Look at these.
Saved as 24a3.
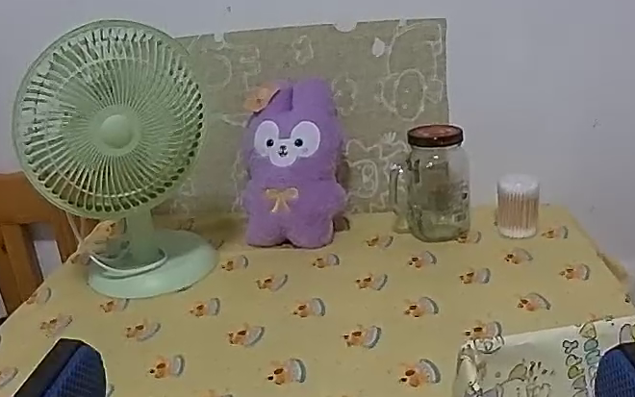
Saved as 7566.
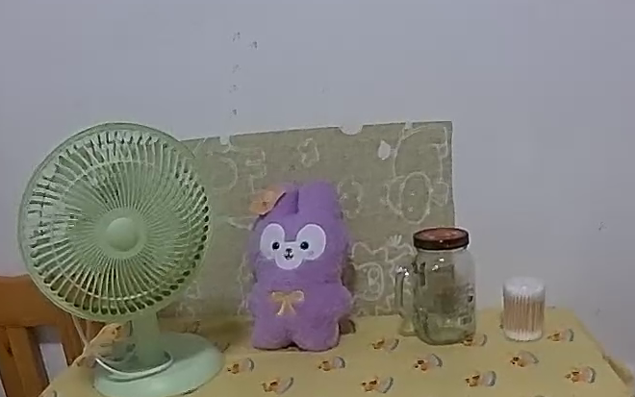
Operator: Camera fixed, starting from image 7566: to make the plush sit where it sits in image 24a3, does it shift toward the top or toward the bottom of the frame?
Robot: toward the top
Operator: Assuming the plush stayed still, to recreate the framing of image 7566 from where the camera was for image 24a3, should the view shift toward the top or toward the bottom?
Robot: toward the top
